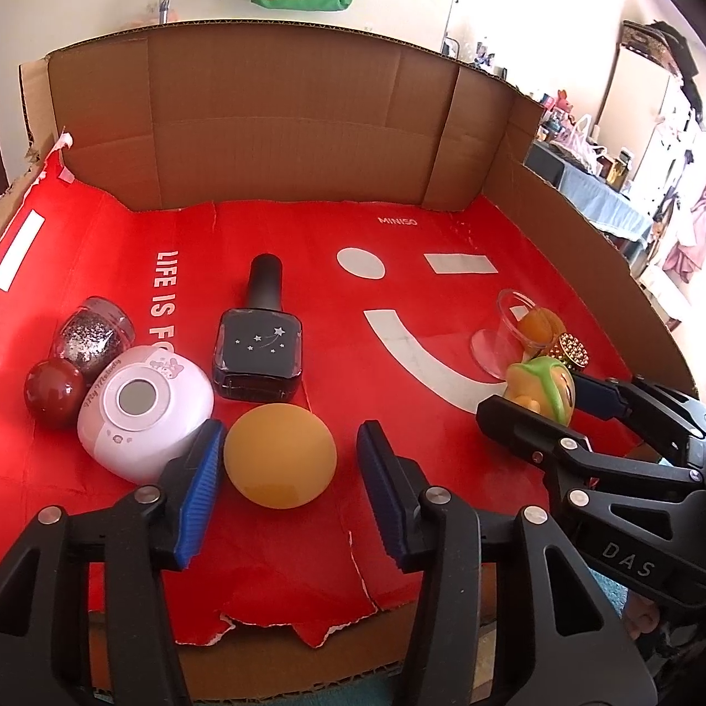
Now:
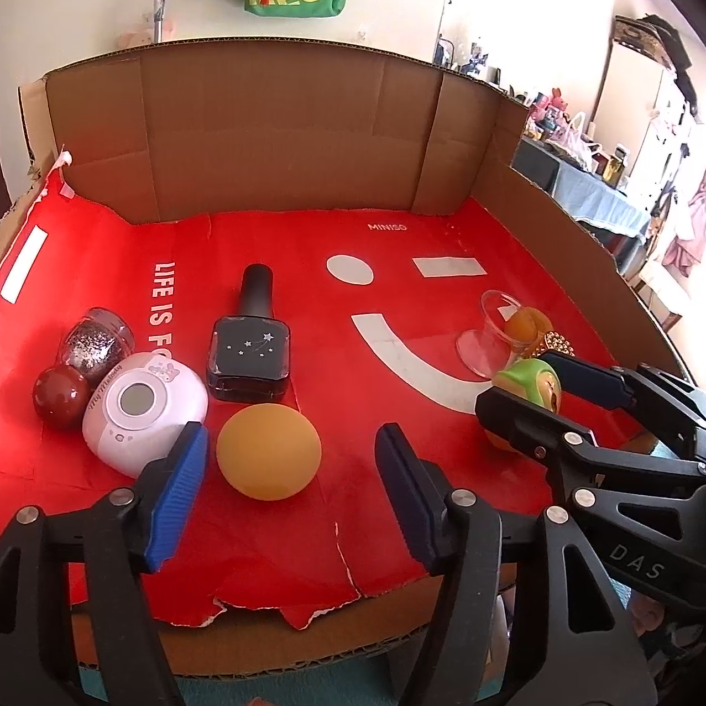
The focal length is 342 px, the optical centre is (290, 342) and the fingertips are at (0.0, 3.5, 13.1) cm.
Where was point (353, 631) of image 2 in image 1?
[372, 648]
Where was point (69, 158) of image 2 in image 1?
[69, 140]
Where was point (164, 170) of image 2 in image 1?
[168, 155]
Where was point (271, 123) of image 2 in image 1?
[281, 110]
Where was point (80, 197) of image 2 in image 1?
[80, 181]
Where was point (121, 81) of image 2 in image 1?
[126, 62]
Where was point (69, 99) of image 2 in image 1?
[72, 79]
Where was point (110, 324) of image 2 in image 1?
[109, 315]
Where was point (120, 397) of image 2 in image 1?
[118, 394]
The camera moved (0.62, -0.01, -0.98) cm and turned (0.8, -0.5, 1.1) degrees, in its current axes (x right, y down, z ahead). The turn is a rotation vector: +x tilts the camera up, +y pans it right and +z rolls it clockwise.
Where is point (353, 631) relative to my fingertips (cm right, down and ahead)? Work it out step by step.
In image 1: (372, 648)
Lens distortion: too large to triangulate
Depth by eye ≈ 6.9 cm
Right of the camera ≈ 1.8 cm
Down from the camera ≈ 8.1 cm
Offset = (right, down, depth) - fingertips = (1.8, 8.1, 6.9) - (0.0, 3.5, 13.1) = (1.8, 4.6, -6.2) cm
Between the fingers? no
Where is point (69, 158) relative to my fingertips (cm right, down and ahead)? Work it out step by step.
In image 1: (69, 140)
Lens distortion: too large to triangulate
Depth by eye ≈ 15.6 cm
Right of the camera ≈ -13.7 cm
Down from the camera ≈ -11.4 cm
Offset = (right, down, depth) - fingertips = (-13.7, -11.4, 15.6) - (0.0, 3.5, 13.1) = (-13.7, -14.9, 2.5) cm
Between the fingers? no
